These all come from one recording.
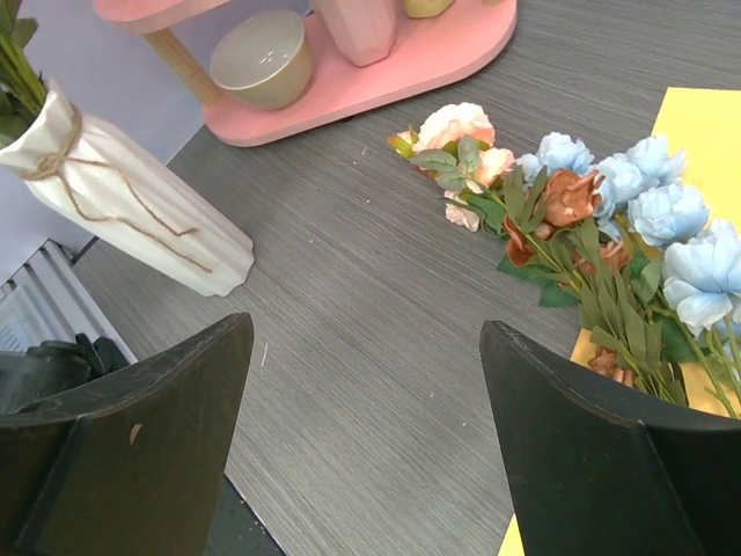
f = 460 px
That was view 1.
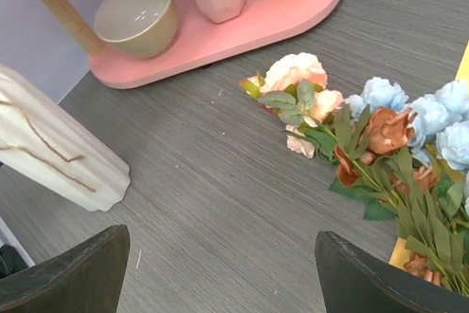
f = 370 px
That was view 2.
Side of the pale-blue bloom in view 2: right.
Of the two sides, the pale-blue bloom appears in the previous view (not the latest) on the right.
